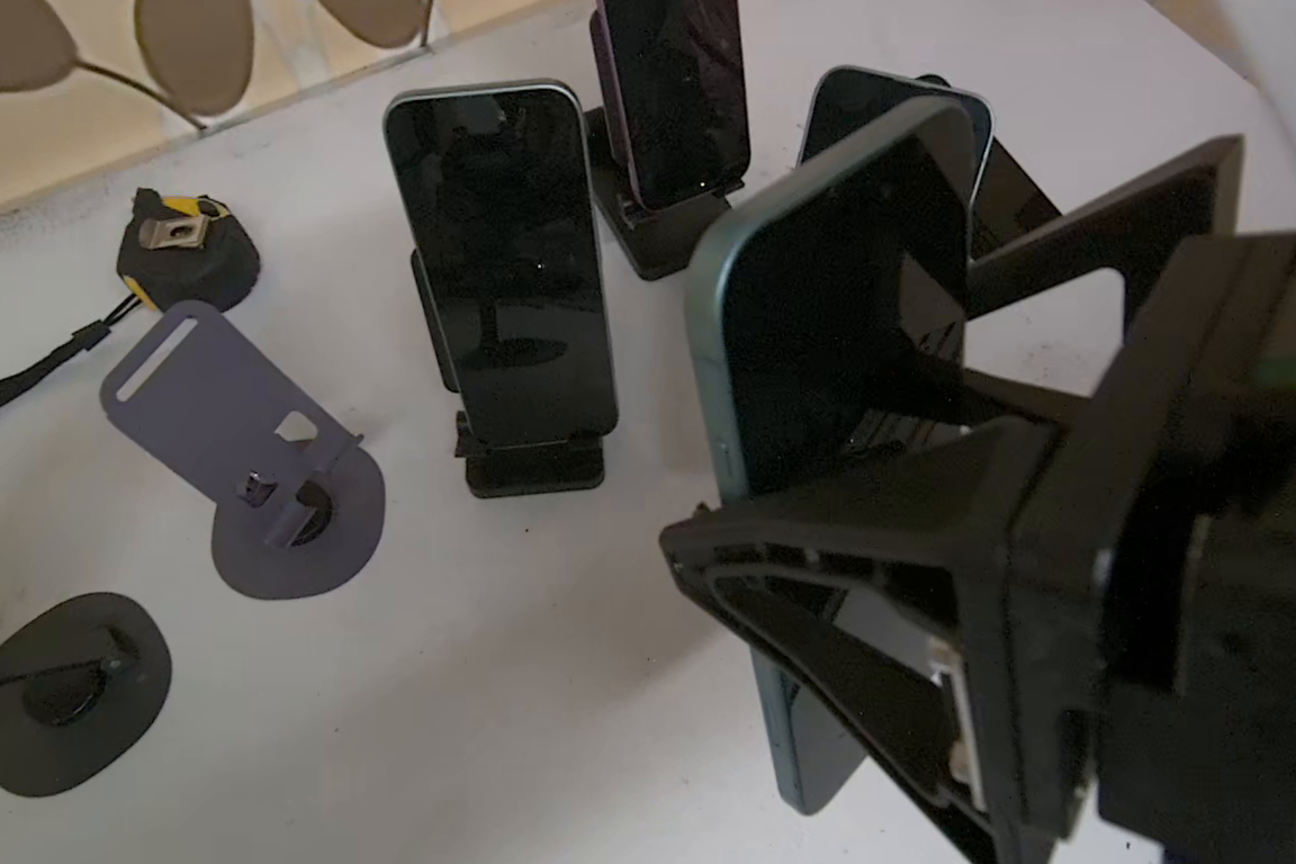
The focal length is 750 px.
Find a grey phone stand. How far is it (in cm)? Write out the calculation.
Pixel: (198, 395)
Opposite edges: (122, 358), (360, 570)
Span in pixels = √((360 − 122)² + (570 − 358)²) = 319 px
Actual span ≈ 12.8 cm
Depth = focal length × actual span / span in pixels = 750 × 12.8 / 319 = 30.1 cm
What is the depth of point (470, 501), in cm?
38.3
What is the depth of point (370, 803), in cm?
32.4
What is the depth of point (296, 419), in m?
0.33
